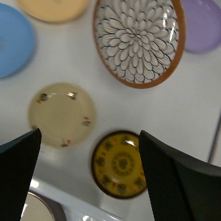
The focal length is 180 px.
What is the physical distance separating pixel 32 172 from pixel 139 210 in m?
0.354

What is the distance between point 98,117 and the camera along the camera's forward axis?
0.432 meters

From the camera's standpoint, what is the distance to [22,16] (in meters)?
0.425

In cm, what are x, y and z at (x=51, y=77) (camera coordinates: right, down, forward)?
(-14.3, -8.0, 42.7)

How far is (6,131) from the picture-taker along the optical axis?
0.378m

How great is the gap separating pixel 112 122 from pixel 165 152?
0.340 metres

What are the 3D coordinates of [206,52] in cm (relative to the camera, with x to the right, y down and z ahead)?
(28.0, -17.0, 54.5)

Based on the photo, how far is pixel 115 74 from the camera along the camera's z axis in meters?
0.332

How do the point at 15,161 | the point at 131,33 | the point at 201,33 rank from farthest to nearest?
1. the point at 201,33
2. the point at 131,33
3. the point at 15,161

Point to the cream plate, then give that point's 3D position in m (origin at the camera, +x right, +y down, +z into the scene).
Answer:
(62, 115), at (-0.111, 0.012, 0.410)

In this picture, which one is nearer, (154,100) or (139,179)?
(139,179)

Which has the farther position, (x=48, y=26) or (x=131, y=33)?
(x=48, y=26)

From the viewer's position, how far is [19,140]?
109 millimetres

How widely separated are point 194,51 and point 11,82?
19.51 inches

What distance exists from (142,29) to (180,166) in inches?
13.48

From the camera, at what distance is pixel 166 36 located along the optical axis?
37.3cm

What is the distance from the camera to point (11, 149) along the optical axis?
0.311ft

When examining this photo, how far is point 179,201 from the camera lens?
0.077m
